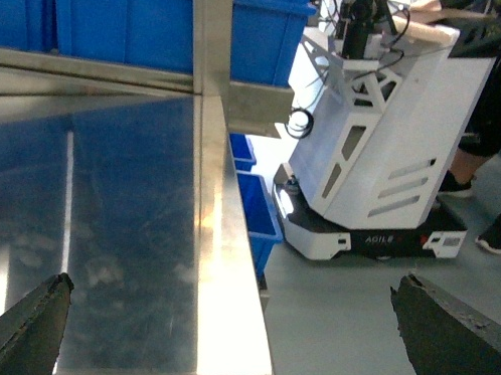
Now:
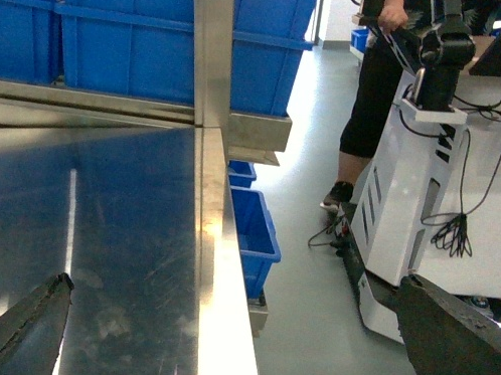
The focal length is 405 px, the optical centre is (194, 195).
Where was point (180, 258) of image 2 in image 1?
[178, 211]
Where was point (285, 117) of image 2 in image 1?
[287, 87]
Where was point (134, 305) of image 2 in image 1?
[127, 254]
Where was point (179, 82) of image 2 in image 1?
[178, 50]
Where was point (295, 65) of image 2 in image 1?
[298, 32]
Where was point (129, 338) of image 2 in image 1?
[121, 285]
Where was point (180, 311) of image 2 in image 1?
[178, 259]
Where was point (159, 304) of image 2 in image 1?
[155, 253]
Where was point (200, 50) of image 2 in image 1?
[199, 11]
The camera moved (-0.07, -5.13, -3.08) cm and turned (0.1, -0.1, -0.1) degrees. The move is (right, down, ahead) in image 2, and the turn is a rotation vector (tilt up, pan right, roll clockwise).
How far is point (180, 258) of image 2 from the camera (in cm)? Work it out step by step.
Match in image 1: (178, 211)
Lens distortion: small
Corrected for the turn = (178, 211) rotated by (-0.1, 0.1, 0.1) degrees = (179, 212)
Shift in y = 212 − 258 = -46 px
Pixels from centre = 212 − 195 = 17 px
Depth = (focal length × move down − pixels from centre × move ahead) ÷ shift = (405 × (-5.13) − 17 × (-3.08)) ÷ (-46) = (-2077.65 − (-52.36)) ÷ (-46) = -2025.29 ÷ (-46) = 44.0 cm
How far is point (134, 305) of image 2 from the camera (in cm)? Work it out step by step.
Match in image 1: (127, 254)
Lens distortion: small
Corrected for the turn = (127, 254) rotated by (-0.1, 0.1, 0.1) degrees = (128, 255)
Shift in y = 255 − 305 = -50 px
Pixels from centre = 255 − 195 = 60 px
Depth = (focal length × move down − pixels from centre × move ahead) ÷ shift = (405 × (-5.13) − 60 × (-3.08)) ÷ (-50) = (-2077.65 − (-184.8)) ÷ (-50) = -1892.85 ÷ (-50) = 37.9 cm
